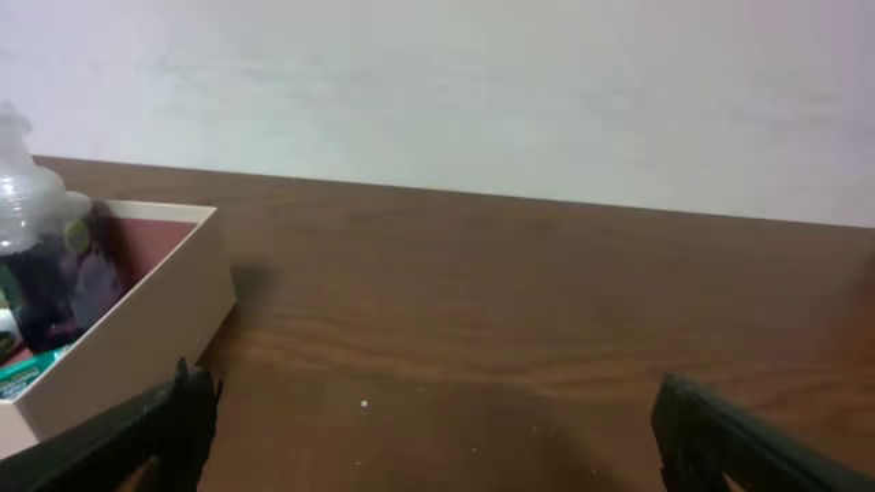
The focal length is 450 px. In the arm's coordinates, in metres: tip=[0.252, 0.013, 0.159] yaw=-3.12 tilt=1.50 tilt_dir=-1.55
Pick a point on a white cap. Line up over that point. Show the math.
White cap: pixel (32, 185)
Where the gripper would land: below the image
Error right in the image ≈ -0.260 m
Error up in the image ≈ 0.200 m
Image right, in the arm's axes = (cos(yaw), sin(yaw)) = (cos(-3.12), sin(-3.12)) = (-1.000, -0.022)
Image up, in the arm's axes = (-sin(yaw), cos(yaw)) = (0.022, -1.000)
Move = error right × image right + error up × image up = -0.260 × (-1.000, -0.022) + 0.200 × (0.022, -1.000) = (0.264, -0.194) m
New position = tip + move = (0.252, 0.013) + (0.264, -0.194) = (0.516, -0.181) m
Length of the move = √(0.264² + (-0.194)²) = 0.328 m
Lined up to begin with (within 0.02 m)? 0.328 ≥ 0.02, so no
